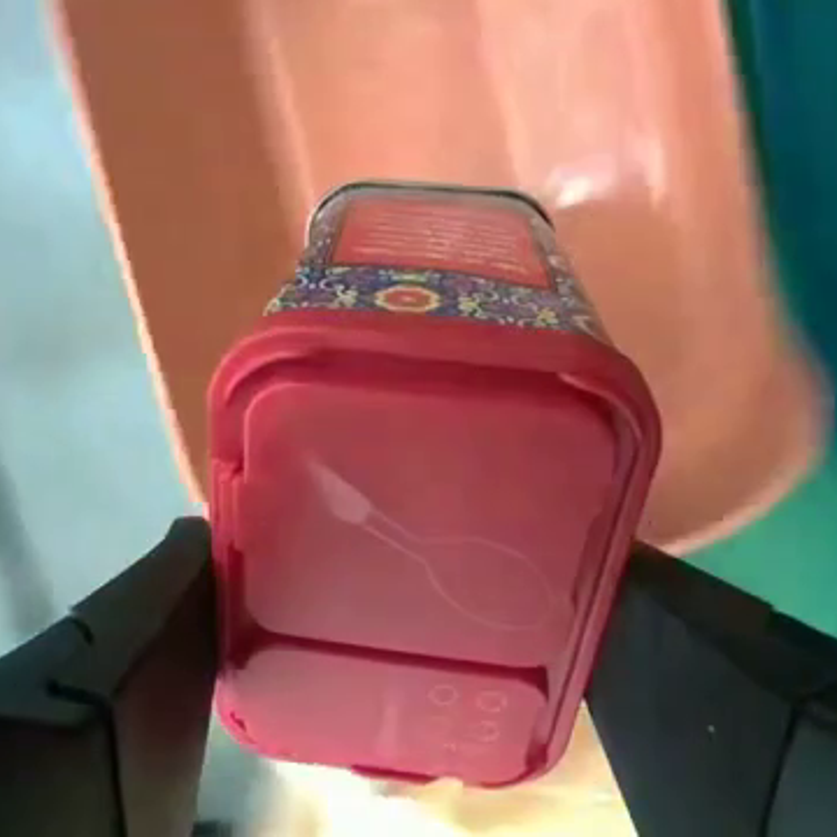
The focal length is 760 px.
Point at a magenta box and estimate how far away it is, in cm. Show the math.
Location: (428, 498)
Edges: (211, 465), (644, 501)
Apparent span = √((644 − 211)² + (501 − 465)²) = 434 px
True span ≈ 4.3 cm
Depth = focal length × true span / apparent span = 760 × 4.3 / 434 = 7.5 cm
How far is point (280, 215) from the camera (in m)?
0.22
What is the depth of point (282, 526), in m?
0.08
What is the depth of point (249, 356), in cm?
7.1
